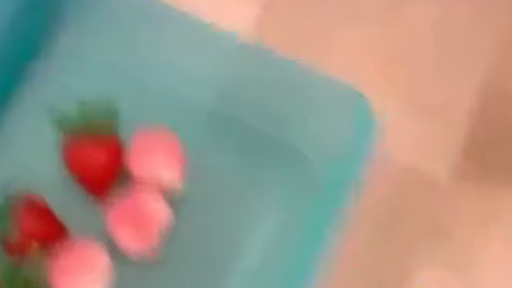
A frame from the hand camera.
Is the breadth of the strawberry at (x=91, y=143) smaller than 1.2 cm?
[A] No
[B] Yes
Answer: A
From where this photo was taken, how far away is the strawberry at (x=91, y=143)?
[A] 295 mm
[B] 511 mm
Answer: A
